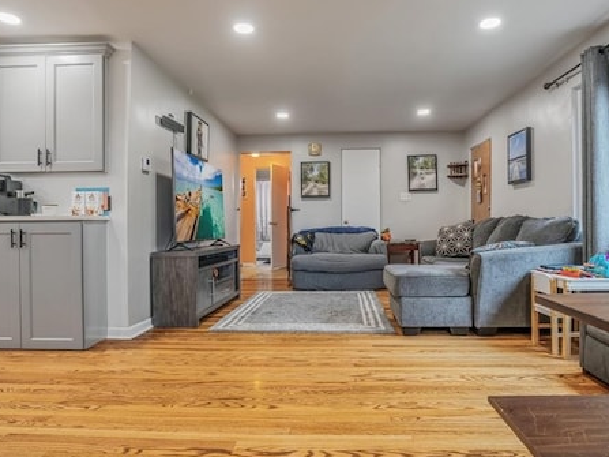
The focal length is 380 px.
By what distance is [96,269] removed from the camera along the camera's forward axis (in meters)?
2.96

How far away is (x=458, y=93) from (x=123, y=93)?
11.3ft

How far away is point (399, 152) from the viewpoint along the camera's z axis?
6.24 metres

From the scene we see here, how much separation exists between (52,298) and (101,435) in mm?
1542

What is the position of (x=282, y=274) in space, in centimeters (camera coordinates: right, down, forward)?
(-35, 79, 664)

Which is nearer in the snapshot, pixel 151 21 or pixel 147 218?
pixel 151 21

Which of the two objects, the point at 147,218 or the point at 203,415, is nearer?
the point at 203,415

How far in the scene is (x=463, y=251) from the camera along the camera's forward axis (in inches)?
182

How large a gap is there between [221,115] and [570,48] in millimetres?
3997

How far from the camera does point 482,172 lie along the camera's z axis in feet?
17.3

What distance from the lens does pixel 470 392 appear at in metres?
1.95

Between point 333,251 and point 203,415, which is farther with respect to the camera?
point 333,251

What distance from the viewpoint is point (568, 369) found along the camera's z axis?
7.34 feet

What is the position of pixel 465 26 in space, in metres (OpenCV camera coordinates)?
(1.20, -1.50, 2.77)

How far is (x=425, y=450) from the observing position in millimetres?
1465

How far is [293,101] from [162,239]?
2255mm

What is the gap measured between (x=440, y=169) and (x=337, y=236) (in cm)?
206

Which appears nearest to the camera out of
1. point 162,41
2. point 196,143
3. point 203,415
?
point 203,415

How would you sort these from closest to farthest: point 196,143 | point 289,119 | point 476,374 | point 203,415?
point 203,415 → point 476,374 → point 196,143 → point 289,119

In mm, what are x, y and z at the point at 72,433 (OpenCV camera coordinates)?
(-977, 868, 1714)

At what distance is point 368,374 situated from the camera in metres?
2.24

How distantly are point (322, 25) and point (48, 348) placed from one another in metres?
3.04

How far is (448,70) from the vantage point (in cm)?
362
